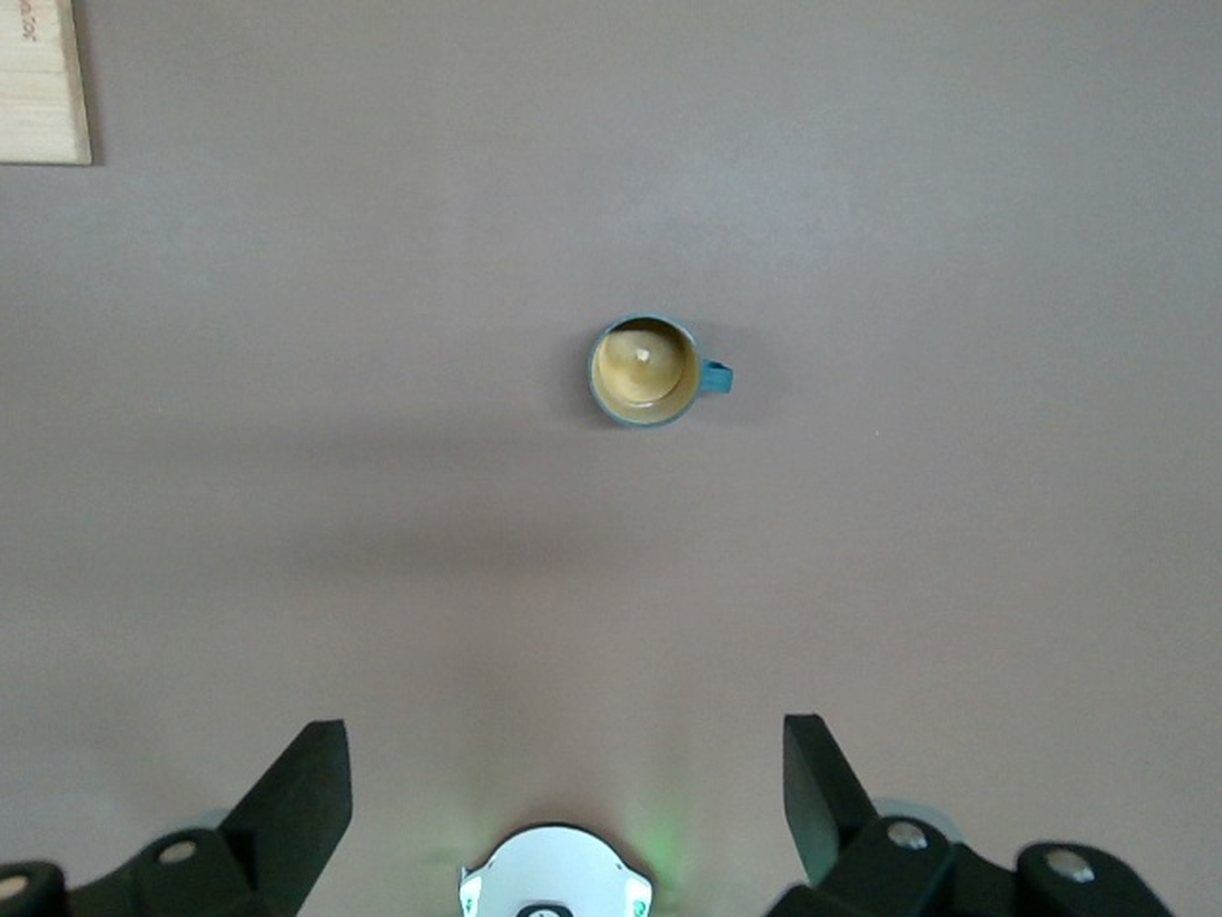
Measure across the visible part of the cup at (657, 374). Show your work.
Physical size ≈ 9.1 cm
Endpoints: (628, 317), (679, 415)
Size in pixels = √((679 − 628)² + (415 − 317)²) = 110 px
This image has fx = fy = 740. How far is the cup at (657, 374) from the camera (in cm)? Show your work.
Distance = focal length × physical size ÷ size in pixels = 740 × 9.1 ÷ 110 = 61.2 cm
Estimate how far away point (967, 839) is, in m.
0.715
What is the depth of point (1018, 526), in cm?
64.6
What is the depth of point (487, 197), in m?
0.593
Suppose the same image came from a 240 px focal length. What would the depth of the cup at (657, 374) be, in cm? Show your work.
Distance = focal length × physical size ÷ size in pixels = 240 × 9.1 ÷ 110 = 19.9 cm
